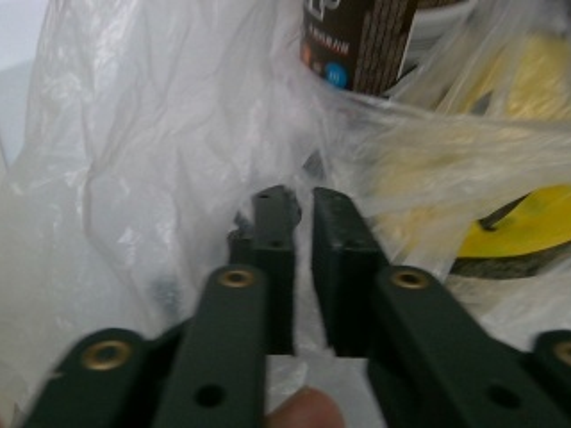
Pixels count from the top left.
Would you say the spot at pixel column 254, row 129 lies more than 9 centimeters from where the camera is? Reply YES or NO.
Answer:
YES
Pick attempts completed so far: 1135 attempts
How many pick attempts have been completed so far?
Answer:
So far, 1135 pick attempts have been completed.
is the can seen at column 368, row 41 closer than 5.4 centimeters to the camera
Reply YES or NO.
Answer:
NO
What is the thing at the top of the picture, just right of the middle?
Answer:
It is a dark brown container or package with light printing and a small blue dot on it.
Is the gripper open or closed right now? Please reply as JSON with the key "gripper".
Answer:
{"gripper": "open"}
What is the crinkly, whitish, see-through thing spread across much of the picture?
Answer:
It looks like a thin plastic bag.
